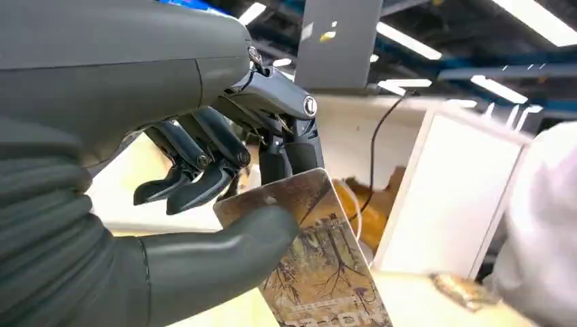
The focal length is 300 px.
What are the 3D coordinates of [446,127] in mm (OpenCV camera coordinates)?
(220, -51, 408)

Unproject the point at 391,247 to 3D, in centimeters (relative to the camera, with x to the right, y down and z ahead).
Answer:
(14.8, 11.6, 41.6)

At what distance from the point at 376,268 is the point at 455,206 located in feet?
0.497

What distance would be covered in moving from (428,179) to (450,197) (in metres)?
0.053

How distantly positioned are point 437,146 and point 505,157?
5.27 inches

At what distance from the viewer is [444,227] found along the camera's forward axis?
1.441 feet

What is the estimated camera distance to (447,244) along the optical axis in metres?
0.447

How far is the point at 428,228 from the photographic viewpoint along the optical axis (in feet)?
1.412

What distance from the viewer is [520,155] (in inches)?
18.00

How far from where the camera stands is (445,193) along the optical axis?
1.403ft

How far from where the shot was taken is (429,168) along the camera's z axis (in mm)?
411

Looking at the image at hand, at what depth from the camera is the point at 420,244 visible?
1.414ft

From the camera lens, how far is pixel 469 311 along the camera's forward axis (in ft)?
1.186

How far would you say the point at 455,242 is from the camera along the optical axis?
0.452 m

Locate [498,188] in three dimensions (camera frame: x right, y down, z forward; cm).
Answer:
(32.9, 3.6, 45.6)
